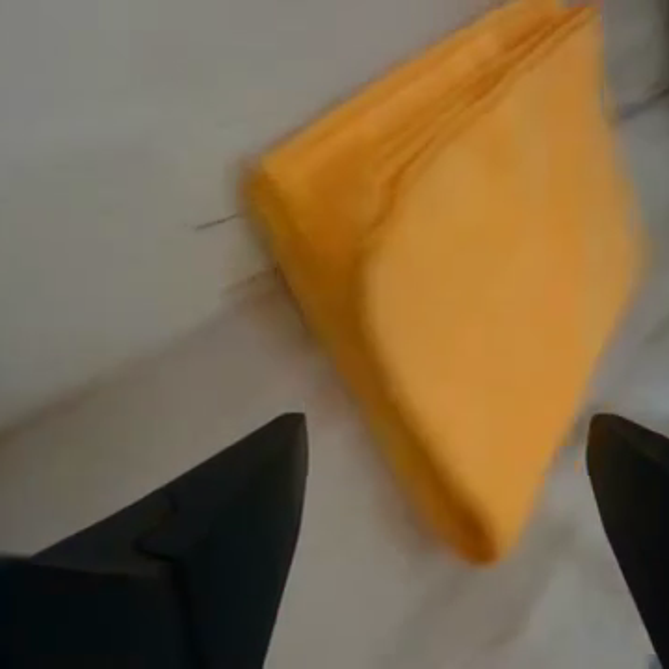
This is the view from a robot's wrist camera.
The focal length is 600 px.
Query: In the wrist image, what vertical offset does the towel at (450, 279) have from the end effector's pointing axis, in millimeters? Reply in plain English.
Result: Moving 7 millimeters up aligns it.
